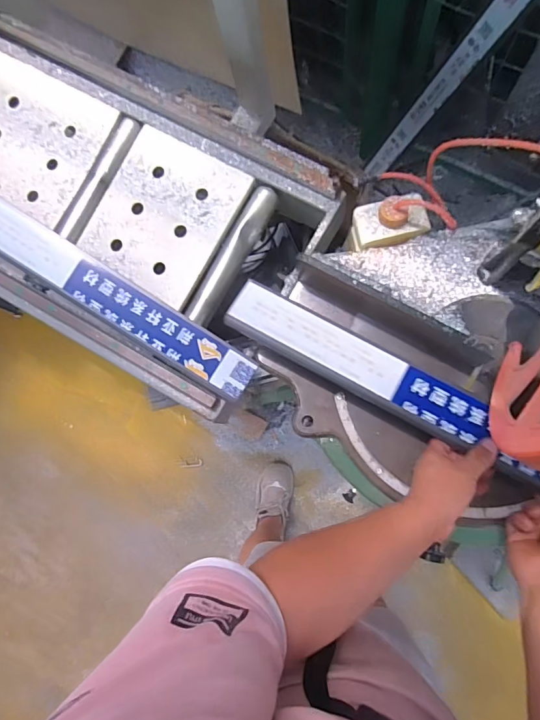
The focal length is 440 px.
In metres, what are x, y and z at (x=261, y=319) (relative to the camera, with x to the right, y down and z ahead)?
(-0.010, -0.048, 0.576)

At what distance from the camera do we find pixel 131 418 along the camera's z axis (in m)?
1.475

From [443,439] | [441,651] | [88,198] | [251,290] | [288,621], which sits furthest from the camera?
[441,651]

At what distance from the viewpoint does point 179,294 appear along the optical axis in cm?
67.1

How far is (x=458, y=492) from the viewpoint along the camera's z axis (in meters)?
0.459

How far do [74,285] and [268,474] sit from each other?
892 millimetres

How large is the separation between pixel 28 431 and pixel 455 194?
1604 mm

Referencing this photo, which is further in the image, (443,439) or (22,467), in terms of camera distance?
(22,467)

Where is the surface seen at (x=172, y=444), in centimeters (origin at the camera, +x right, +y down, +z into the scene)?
(-31.6, 28.7, 142.2)

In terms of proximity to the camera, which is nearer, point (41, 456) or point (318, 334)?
point (318, 334)

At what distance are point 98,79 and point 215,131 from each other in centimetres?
21.4

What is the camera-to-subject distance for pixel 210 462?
1.397m

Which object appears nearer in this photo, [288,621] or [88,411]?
[288,621]

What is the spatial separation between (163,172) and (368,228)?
326 mm

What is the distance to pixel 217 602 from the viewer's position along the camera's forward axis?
0.303 meters

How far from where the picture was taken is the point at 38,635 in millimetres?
1418

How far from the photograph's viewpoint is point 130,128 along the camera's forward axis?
72.5 centimetres

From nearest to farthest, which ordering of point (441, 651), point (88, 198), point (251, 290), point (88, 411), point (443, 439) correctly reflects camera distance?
1. point (443, 439)
2. point (251, 290)
3. point (88, 198)
4. point (441, 651)
5. point (88, 411)

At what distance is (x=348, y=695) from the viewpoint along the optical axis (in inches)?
13.56

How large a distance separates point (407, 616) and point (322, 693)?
103.9 centimetres

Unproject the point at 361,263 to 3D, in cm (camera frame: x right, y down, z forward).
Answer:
(13.2, -13.2, 63.7)

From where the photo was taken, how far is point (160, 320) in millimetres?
623

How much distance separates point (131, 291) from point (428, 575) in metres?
1.133
